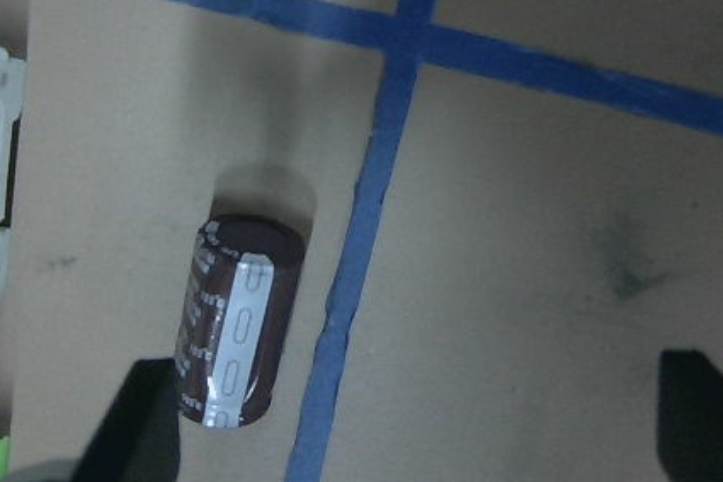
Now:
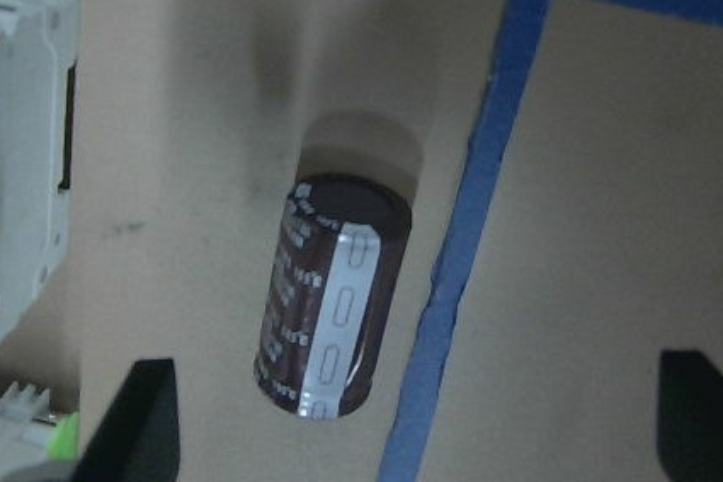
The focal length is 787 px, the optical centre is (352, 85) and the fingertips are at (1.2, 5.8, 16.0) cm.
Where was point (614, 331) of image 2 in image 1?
[482, 353]
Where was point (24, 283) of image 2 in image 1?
out of view
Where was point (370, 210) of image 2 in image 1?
[268, 243]
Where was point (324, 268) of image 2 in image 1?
[225, 291]
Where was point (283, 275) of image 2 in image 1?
[192, 299]
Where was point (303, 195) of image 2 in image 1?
[211, 230]
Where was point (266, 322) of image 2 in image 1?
[178, 343]
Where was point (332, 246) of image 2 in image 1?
[233, 272]
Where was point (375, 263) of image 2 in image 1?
[269, 286]
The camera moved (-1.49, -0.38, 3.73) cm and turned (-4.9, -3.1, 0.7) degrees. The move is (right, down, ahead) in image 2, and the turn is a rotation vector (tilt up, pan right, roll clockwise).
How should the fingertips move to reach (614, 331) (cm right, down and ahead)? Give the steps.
Same point in image 1: (482, 353)
Lens distortion: small
Corrected for the turn = (482, 353) rotated by (4.9, 3.1, -0.7) degrees = (525, 280)
Disparity in x = 525 − 614 = -89 px
Pixels from centre = 525 − 352 = 173 px
Depth = (focal length × move right − pixels from centre × move ahead) / disparity = (787 × (-1.49) − 173 × 3.73) / (-89) = (-1172.63 − 645.29) / (-89) = -1817.92 / (-89) = 20.4 cm
Right of the camera = (x − centre x) × depth / focal length = (614 − 352) × 20.4 / 787 = 6.8 cm
Down from the camera = (y − centre y) × depth / focal length = (331 − 85) × 20.4 / 787 = 6.4 cm
Offset = (right, down, depth) − fingertips = (6.8, 6.4, 20.4) − (1.2, 5.8, 16.0) = (5.6, 0.6, 4.4) cm
Between the fingers? no
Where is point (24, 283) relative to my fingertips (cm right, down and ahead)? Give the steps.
Same point in image 1: out of view, so can't triangulate
Depth by eye ≈ 18.9 cm
Right of the camera = (x − centre x) × depth / focal length = (24 − 352) × 18.9 / 787 = -7.9 cm
Down from the camera = (y − centre y) × depth / focal length = (283 − 85) × 18.9 / 787 = 4.8 cm
Offset = (right, down, depth) − fingertips = (-7.9, 4.8, 18.9) − (1.2, 5.8, 16.0) = (-9.1, -1.0, 2.9) cm
Between the fingers? no
